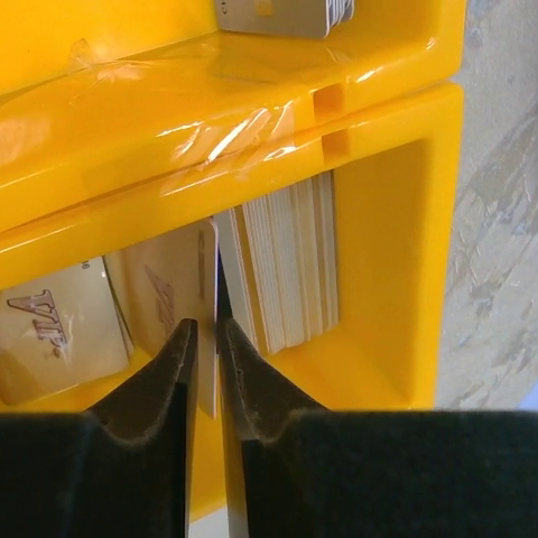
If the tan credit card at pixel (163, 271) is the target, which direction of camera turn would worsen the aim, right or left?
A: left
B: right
B
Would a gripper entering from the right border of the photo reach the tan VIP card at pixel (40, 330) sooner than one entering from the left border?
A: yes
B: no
B
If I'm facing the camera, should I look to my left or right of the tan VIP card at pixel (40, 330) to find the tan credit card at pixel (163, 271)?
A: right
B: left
B
